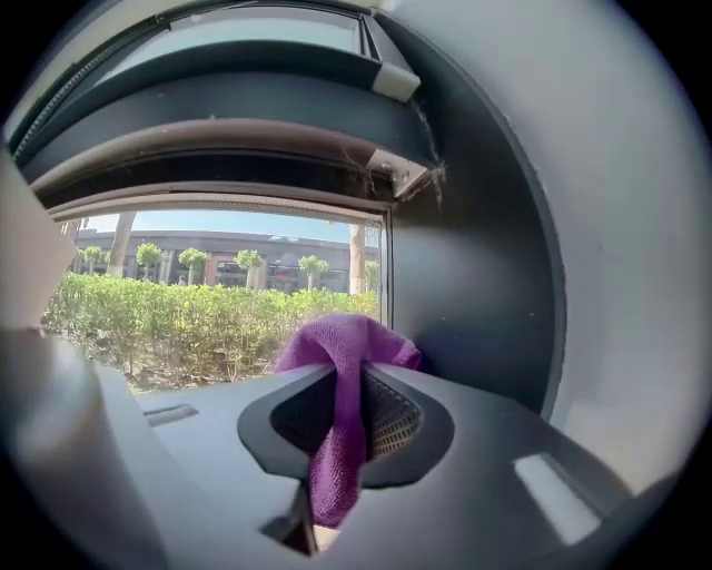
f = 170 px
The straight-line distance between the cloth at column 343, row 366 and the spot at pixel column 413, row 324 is 63 millimetres.
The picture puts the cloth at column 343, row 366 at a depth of 96 millimetres.
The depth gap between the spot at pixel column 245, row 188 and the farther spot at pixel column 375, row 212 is 41 millimetres.
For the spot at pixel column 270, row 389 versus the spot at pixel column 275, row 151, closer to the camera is the spot at pixel column 270, row 389.
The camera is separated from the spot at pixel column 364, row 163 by 132 millimetres.
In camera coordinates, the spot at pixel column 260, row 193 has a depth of 125 millimetres.
